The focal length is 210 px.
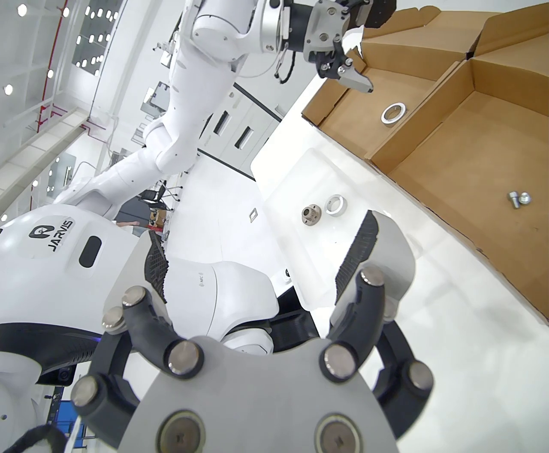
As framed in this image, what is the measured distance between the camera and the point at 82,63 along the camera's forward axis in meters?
4.55

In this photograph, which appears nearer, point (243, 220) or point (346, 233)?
point (346, 233)

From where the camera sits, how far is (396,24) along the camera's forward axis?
49.3cm

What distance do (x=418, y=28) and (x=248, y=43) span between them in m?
0.55

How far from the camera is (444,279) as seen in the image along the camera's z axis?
0.28 meters

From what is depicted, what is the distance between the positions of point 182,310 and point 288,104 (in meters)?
1.04

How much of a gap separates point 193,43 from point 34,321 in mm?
469

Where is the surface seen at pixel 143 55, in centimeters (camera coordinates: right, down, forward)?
(-279.8, -390.5, 471.0)

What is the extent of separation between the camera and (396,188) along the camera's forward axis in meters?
0.38

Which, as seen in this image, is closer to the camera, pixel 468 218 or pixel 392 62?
pixel 468 218

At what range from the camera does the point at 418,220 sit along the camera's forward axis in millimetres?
328

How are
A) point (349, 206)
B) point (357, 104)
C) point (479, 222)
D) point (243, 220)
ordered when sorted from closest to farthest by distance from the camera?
point (479, 222)
point (349, 206)
point (357, 104)
point (243, 220)

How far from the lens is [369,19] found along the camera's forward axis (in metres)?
0.27

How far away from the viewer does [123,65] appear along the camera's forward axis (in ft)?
15.55

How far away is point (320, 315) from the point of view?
0.41 metres

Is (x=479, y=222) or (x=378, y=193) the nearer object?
(x=479, y=222)

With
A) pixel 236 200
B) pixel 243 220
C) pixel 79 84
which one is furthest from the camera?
pixel 79 84

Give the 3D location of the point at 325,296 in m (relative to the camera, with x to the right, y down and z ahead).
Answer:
(0.133, 0.160, 0.420)

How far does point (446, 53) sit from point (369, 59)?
24.4cm

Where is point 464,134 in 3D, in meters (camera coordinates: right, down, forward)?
(0.338, -0.141, 0.308)

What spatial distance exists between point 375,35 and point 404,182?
441 mm

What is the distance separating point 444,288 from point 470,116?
287 millimetres

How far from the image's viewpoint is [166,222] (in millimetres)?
4835
